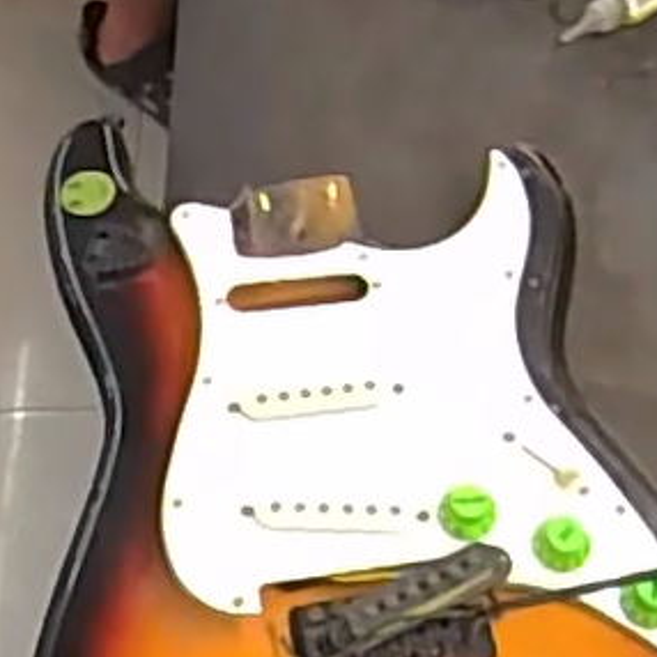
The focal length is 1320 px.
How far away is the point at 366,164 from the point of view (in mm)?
819

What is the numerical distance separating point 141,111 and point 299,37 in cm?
95.1

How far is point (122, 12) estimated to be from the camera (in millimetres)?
1653

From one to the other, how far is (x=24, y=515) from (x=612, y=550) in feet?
3.50

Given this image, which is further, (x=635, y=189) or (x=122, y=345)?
(x=635, y=189)

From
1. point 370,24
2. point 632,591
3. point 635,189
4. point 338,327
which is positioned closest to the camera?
point 632,591

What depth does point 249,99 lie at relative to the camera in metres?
0.86

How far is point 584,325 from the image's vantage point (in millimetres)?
702

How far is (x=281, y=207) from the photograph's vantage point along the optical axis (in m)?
0.71

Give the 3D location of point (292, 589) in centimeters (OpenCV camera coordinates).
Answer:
(-1.5, 11.1, 57.1)

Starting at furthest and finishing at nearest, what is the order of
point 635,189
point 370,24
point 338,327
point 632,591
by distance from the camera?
point 370,24 > point 635,189 > point 338,327 > point 632,591

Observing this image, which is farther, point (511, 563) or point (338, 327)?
point (338, 327)

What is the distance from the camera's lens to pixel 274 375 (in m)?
0.61

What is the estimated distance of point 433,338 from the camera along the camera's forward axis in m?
0.62

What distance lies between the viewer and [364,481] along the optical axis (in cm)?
58.1

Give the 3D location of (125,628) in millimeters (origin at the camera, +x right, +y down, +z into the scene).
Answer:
(-86, 127, 568)

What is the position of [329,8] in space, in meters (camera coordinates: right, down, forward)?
(0.001, -0.208, 0.848)

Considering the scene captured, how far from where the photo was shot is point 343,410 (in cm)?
60.3

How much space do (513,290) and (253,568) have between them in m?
0.19

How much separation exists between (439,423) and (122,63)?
4.034 ft

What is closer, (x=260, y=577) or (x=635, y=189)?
(x=260, y=577)

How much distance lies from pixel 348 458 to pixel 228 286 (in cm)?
11.4

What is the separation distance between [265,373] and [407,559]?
108 mm
